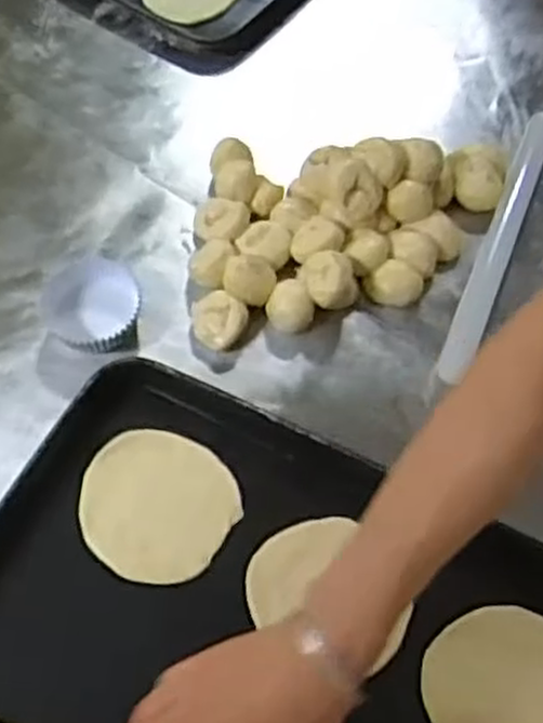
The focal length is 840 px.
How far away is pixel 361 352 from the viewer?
735mm

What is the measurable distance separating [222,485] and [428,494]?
0.201 metres

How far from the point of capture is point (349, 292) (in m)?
0.723

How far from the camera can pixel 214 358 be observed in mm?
734

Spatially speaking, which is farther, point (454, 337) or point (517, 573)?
point (454, 337)

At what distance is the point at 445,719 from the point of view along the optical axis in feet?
1.867

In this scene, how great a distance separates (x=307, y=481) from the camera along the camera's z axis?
2.049 ft

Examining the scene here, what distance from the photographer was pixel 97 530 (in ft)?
2.015

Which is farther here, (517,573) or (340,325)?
(340,325)

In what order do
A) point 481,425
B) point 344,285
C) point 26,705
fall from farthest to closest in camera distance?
point 344,285
point 26,705
point 481,425

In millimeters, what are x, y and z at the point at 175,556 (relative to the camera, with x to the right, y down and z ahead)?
(-69, 139, 612)

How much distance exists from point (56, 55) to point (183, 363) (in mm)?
396

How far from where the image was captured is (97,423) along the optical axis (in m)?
0.638

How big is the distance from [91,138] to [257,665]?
55.3 cm

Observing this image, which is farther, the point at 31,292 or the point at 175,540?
the point at 31,292

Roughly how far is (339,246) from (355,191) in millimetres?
51

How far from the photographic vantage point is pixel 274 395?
0.717 meters

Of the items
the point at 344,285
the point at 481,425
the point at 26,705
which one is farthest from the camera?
the point at 344,285

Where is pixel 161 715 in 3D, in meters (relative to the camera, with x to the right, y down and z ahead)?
(-0.062, 0.198, 0.481)

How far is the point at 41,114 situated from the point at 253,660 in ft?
1.963

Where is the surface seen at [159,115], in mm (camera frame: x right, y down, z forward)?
(-116, -256, 860)

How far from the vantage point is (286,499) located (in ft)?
2.047

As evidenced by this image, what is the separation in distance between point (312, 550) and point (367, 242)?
0.288 meters
